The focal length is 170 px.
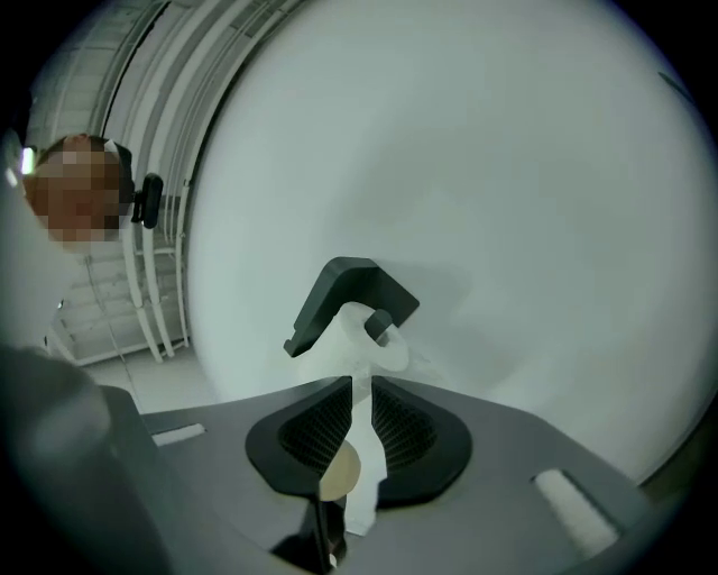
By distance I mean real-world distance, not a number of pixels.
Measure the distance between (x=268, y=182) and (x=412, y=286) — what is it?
38.9 cm

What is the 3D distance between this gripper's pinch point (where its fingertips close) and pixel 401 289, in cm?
14.9

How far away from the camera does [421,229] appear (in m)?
0.208

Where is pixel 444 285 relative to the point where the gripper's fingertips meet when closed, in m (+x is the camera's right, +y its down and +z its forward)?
(0.116, -0.056, 0.097)

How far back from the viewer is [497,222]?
0.522 ft

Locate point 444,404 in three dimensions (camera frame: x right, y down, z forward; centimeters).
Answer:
(3.9, 5.3, 6.3)

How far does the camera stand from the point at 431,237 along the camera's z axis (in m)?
0.203

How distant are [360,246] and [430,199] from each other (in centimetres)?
11.7

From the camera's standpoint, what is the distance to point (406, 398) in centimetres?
7.3

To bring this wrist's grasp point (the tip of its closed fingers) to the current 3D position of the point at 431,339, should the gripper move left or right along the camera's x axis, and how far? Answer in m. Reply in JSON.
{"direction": "right", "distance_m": 0.106}

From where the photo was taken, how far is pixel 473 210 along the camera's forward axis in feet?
0.562

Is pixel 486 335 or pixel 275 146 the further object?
pixel 275 146

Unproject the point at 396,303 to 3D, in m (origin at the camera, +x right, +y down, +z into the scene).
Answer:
(0.053, 0.022, 0.236)

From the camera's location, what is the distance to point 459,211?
0.591 feet

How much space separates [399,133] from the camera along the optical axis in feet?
0.631

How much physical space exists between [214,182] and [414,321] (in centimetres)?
77.0

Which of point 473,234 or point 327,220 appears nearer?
point 473,234

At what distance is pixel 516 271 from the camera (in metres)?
0.155

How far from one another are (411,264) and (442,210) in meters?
0.081

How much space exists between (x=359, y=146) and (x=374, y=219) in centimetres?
12.9

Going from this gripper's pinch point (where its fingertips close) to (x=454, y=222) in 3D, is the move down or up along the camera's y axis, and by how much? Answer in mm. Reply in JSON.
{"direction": "up", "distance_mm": 134}

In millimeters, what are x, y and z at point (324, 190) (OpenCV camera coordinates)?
(-60, -171, 268)

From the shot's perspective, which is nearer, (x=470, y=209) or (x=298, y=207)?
(x=470, y=209)

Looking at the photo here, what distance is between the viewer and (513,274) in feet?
0.518

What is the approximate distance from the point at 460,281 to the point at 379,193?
16.4 centimetres
